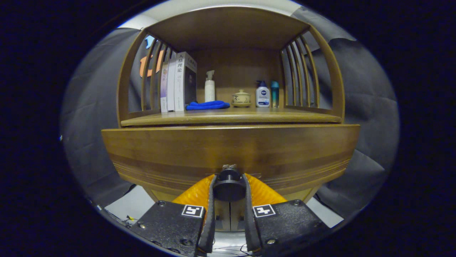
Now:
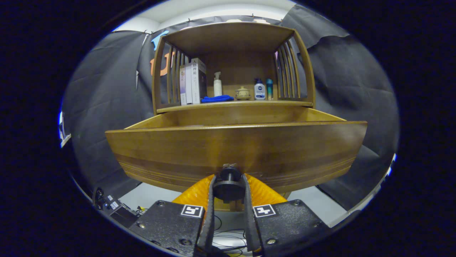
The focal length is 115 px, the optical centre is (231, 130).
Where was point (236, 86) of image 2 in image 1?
[234, 89]
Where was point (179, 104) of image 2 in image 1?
[158, 111]
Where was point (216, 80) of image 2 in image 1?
[208, 81]
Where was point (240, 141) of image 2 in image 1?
moved
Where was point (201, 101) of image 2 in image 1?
[186, 108]
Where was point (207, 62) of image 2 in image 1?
[199, 59]
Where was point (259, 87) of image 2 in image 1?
[262, 92]
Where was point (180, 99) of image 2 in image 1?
[160, 105]
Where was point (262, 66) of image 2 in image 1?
[266, 65]
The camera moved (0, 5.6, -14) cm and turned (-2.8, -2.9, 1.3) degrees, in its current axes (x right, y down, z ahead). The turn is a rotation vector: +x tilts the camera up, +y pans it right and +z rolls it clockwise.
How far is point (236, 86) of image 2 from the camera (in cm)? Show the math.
In image 1: (234, 89)
Lens distortion: too large to triangulate
Depth ~ 62.7 cm
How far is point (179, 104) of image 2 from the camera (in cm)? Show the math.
In image 1: (158, 111)
Lens distortion: too large to triangulate
Depth ~ 50.4 cm
